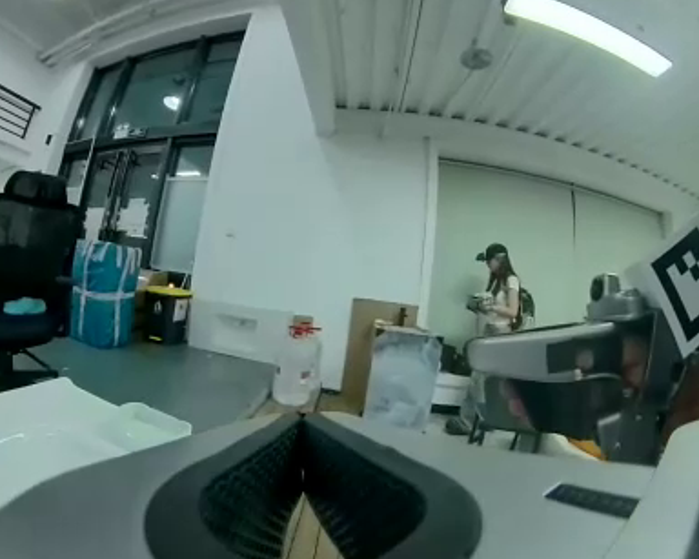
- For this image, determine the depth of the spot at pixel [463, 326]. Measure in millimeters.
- Approx. 2665mm.
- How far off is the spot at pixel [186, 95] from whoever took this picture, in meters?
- Approx. 3.01m.
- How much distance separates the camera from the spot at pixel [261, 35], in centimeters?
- Approx. 275cm.
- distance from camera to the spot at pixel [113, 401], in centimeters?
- Approx. 103cm.
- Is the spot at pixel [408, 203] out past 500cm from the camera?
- No.
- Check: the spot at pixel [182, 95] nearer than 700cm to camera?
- Yes.
